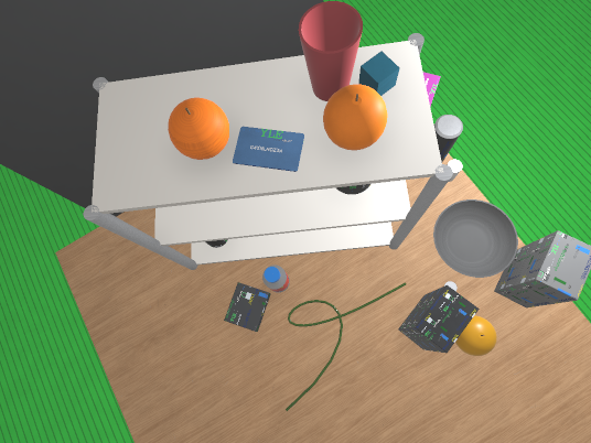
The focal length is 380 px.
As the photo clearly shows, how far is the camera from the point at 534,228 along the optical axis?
56.58 inches

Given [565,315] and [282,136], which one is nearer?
[282,136]

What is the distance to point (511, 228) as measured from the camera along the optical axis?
771 mm

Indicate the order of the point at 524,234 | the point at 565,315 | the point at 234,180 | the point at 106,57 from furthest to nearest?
1. the point at 524,234
2. the point at 106,57
3. the point at 565,315
4. the point at 234,180

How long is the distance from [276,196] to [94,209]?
29.0 centimetres

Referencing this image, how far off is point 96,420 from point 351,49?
1.555m

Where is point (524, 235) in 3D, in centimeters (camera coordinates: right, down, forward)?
(86.6, 5.2, 143.3)

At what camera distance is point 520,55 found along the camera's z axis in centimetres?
166.0

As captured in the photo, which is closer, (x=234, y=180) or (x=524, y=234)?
(x=234, y=180)

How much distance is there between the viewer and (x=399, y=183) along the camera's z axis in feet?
2.139

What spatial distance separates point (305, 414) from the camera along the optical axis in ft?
2.398

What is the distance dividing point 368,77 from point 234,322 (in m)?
0.533

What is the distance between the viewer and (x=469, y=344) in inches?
27.05

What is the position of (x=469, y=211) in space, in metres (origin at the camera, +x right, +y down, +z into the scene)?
(0.369, -0.022, 0.805)

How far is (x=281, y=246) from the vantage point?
826mm

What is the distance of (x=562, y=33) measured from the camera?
167.4 cm

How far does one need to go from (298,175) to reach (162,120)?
0.205 m
